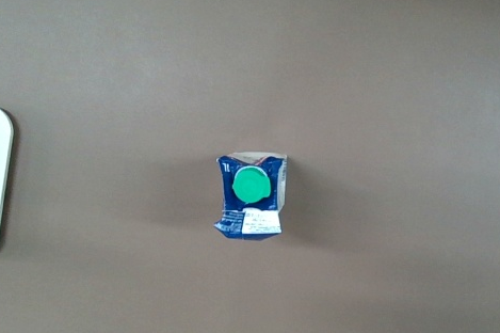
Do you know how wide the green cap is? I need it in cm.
roughly 3.3 centimetres
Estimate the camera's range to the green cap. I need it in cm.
roughly 37.6 centimetres
